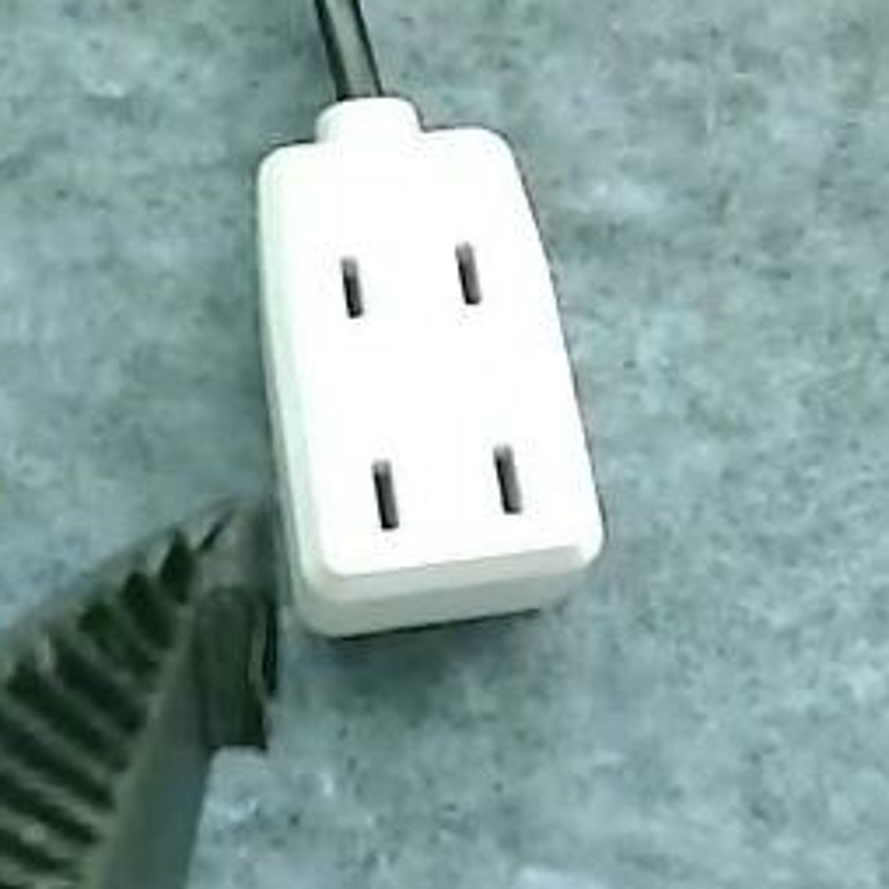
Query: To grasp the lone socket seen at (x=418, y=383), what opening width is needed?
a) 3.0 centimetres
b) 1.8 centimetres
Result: a
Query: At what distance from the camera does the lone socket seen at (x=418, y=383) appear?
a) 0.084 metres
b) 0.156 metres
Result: b
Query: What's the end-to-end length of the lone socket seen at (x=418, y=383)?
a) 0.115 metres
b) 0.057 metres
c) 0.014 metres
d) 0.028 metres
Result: b
